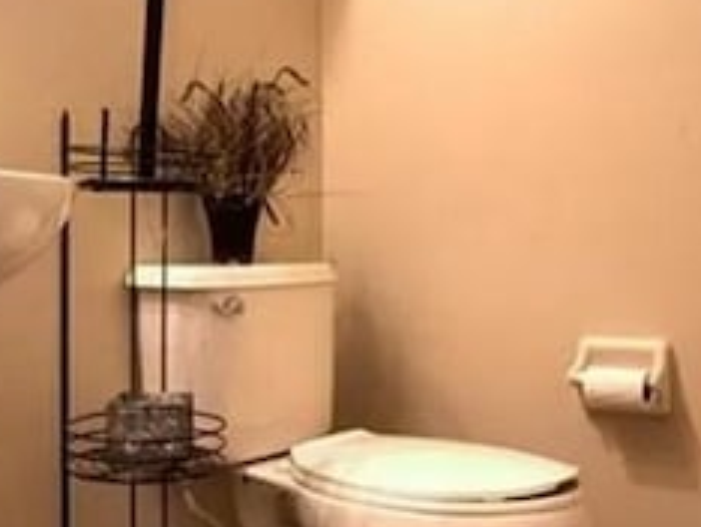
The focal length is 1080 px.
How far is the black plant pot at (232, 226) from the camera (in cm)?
182.2
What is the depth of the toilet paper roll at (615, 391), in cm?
179.2
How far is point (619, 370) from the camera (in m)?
1.805
